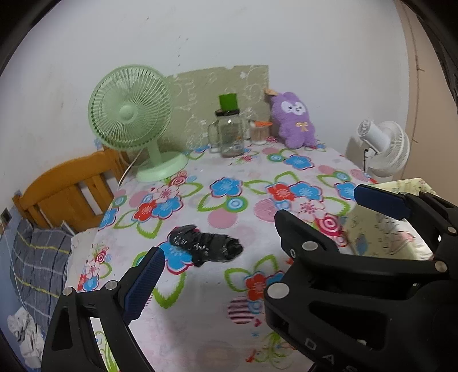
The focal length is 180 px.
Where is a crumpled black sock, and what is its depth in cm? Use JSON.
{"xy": [205, 246], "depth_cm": 24.1}
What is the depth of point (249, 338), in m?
0.157
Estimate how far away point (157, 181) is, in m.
0.468
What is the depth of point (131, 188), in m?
0.459
